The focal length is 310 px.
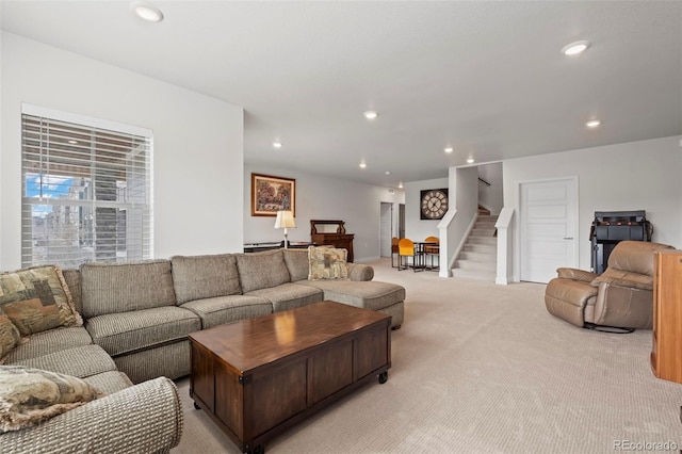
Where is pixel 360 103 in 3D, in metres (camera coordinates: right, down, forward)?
(0.21, -1.33, 3.38)

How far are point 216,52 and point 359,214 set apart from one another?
723cm

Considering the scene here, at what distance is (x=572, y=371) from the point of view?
2381 mm

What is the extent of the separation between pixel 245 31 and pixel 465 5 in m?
1.42

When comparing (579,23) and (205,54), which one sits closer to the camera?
(579,23)

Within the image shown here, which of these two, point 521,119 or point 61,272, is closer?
point 61,272

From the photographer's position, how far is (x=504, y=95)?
10.3 feet

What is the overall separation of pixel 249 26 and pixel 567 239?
6.07 meters

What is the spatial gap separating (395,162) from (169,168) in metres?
4.53

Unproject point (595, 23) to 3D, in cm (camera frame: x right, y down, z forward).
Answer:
(165, -132, 203)

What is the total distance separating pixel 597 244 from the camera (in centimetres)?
494

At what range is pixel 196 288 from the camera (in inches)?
108

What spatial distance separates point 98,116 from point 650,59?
4462 millimetres

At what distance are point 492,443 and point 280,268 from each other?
8.15 feet

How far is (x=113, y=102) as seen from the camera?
268 centimetres

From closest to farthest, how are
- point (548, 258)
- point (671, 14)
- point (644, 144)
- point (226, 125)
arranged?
point (671, 14) → point (226, 125) → point (644, 144) → point (548, 258)

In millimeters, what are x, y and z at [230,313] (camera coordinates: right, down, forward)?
(-882, 694, 2504)

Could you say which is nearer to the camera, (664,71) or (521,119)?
(664,71)

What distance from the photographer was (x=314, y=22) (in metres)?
2.04

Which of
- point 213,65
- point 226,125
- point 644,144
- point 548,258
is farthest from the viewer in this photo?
point 548,258

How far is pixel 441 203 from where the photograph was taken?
8.50 metres

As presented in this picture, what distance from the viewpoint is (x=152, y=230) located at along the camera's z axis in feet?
9.52

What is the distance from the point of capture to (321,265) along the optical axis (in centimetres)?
377
